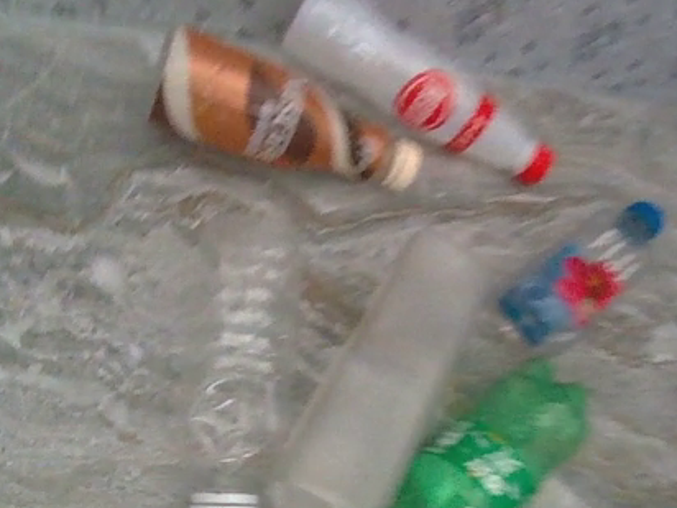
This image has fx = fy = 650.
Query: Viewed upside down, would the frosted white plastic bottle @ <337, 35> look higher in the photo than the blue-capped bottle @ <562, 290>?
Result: no
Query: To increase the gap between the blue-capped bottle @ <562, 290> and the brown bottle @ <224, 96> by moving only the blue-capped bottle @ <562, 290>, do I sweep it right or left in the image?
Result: right
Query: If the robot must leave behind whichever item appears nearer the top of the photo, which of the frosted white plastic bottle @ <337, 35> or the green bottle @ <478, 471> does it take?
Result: the green bottle
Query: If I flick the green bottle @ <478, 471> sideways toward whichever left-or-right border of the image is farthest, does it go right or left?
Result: left
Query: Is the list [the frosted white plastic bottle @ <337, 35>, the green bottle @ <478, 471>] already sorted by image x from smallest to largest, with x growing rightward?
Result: yes
